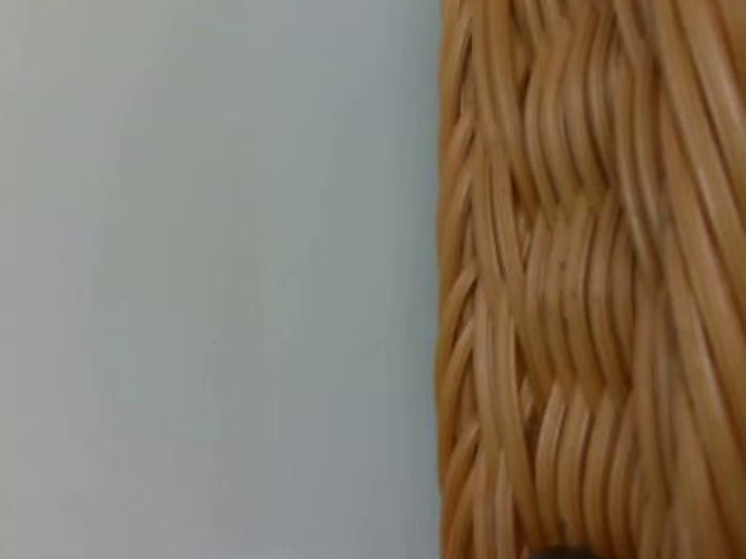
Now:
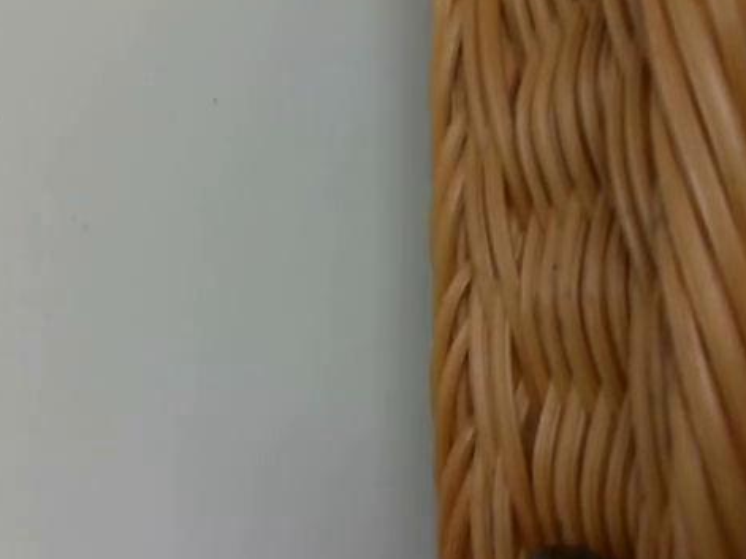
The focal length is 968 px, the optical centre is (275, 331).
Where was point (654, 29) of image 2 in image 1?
moved
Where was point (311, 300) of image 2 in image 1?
[156, 122]
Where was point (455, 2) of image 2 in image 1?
moved
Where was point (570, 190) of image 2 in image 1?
moved
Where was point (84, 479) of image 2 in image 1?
out of view
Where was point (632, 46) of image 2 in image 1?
moved
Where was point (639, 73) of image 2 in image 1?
moved
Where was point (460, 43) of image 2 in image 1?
moved
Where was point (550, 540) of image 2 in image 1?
on the gripper
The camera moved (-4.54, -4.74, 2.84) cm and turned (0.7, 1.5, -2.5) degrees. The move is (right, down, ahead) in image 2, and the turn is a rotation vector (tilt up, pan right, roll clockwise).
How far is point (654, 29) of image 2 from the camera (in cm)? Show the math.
Same point in image 1: it moved, so can't triangulate
Estimated depth ~ 10.0 cm
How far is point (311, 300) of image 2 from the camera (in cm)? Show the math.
Same point in image 1: (156, 122)
Lens distortion: small
Corrected for the turn = (156, 122) rotated by (-0.7, -1.5, 2.5) degrees = (140, 128)
Parallax in y = 128 - 300 = -172 px
Pixels from centre = 128 - 331 = -203 px
Depth = (focal length * move down - pixels from centre * move ahead) / parallax = (968 * (-4.74) - (-203) * 2.84) / (-172) = (-4588.32 - (-576.52)) / (-172) = -4011.8 / (-172) = 23.3 cm
